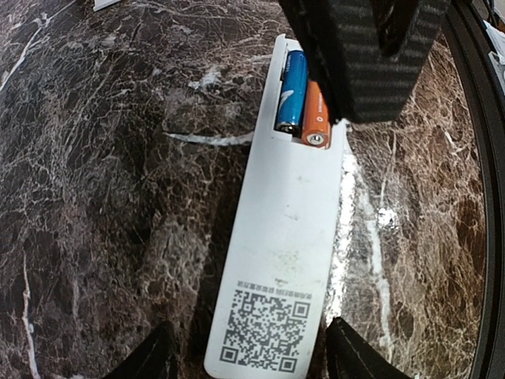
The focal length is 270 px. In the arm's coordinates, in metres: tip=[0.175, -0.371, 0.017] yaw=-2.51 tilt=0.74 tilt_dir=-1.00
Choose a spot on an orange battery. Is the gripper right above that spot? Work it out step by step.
Orange battery: at (316, 129)
Where the gripper would land: (252, 334)
Error right in the picture ≈ 0.024 m
Error up in the picture ≈ 0.074 m
Picture right, in the arm's axes = (cos(yaw), sin(yaw)) = (cos(-2.51), sin(-2.51)) = (-0.807, -0.590)
Picture up, in the arm's axes = (-sin(yaw), cos(yaw)) = (0.590, -0.807)
Move = error right · picture right + error up · picture up = 0.024 · (-0.807, -0.590) + 0.074 · (0.590, -0.807) = (0.024, -0.074) m
Goal = tip + move = (0.175, -0.371) + (0.024, -0.074) = (0.199, -0.445) m
Length of the move = √(0.024² + (-0.074)²) = 0.078 m
Lined up (within 0.02 m)? 0.078 ≥ 0.02, so no
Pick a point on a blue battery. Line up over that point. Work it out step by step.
Blue battery: at (293, 90)
Where the gripper would land: (252, 334)
Error right in the picture ≈ 0.018 m
Error up in the picture ≈ 0.094 m
Picture right, in the arm's axes = (cos(yaw), sin(yaw)) = (cos(-2.51), sin(-2.51)) = (-0.807, -0.590)
Picture up, in the arm's axes = (-sin(yaw), cos(yaw)) = (0.590, -0.807)
Move = error right · picture right + error up · picture up = 0.018 · (-0.807, -0.590) + 0.094 · (0.590, -0.807) = (0.041, -0.086) m
Goal = tip + move = (0.175, -0.371) + (0.041, -0.086) = (0.216, -0.457) m
Length of the move = √(0.041² + (-0.086)²) = 0.095 m
Already lined up (within 0.02 m)? 0.095 ≥ 0.02, so no
